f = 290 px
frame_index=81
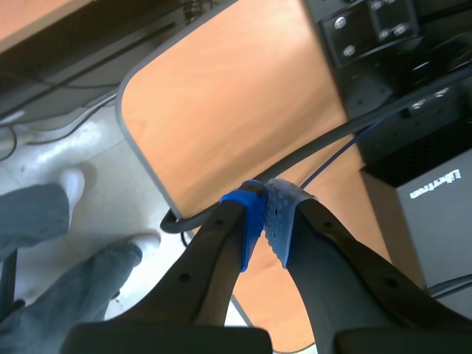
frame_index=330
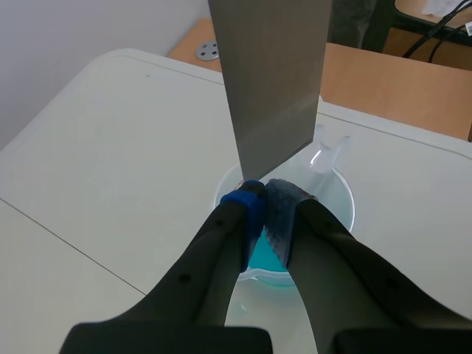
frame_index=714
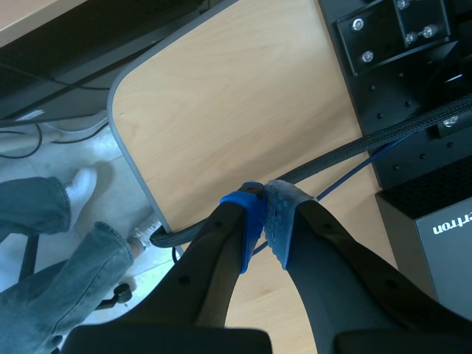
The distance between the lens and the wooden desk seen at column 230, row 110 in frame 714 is 300 millimetres.
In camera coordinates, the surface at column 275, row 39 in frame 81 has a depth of 316 millimetres.
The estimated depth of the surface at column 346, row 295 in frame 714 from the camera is 74 millimetres.
